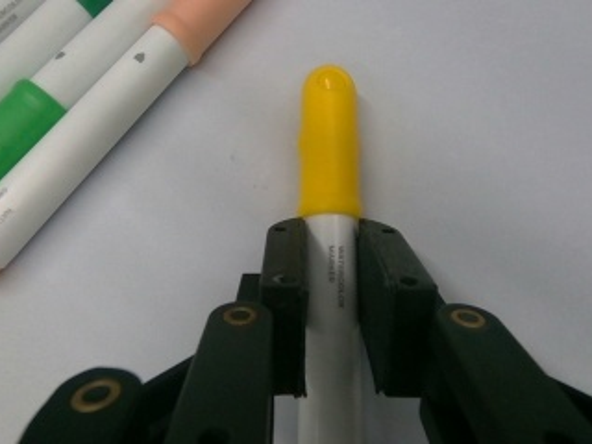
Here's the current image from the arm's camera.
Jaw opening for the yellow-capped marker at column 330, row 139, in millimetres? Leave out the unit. 14
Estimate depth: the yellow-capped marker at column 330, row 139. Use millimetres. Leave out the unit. 94
